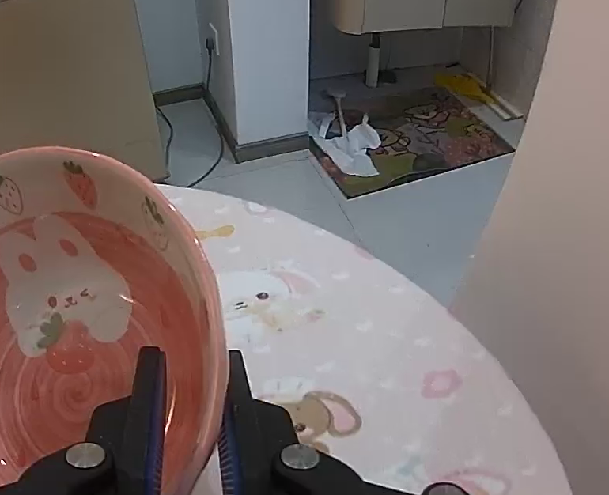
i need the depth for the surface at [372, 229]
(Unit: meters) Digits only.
1.393
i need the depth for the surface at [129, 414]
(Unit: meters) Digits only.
0.087
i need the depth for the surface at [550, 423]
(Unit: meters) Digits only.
0.416
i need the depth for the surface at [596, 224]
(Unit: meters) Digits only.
0.337
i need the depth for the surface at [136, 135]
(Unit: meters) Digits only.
1.278
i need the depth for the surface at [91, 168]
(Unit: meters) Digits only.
0.125
